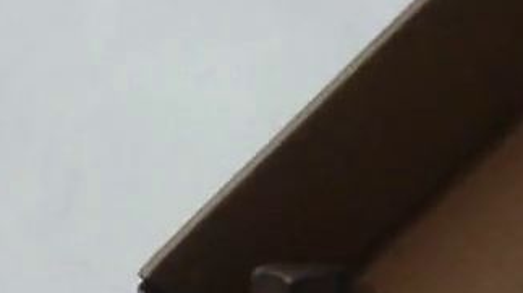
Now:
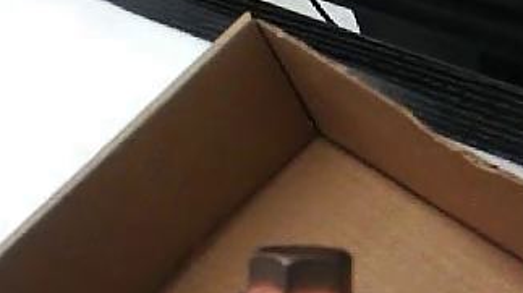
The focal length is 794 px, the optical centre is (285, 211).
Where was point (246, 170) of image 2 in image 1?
out of view
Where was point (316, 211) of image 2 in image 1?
out of view
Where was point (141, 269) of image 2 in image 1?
[459, 130]
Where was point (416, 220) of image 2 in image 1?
out of view
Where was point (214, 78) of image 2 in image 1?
out of view
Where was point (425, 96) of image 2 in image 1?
out of view
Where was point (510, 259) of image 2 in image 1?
out of view
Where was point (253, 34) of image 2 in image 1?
out of view
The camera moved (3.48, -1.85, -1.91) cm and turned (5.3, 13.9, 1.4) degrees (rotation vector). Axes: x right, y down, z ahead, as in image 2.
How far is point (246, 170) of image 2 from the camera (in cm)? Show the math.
In image 1: out of view, so can't triangulate
Estimated depth ≈ 23.3 cm
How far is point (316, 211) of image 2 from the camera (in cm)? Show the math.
In image 1: out of view, so can't triangulate
Estimated depth ≈ 23.0 cm
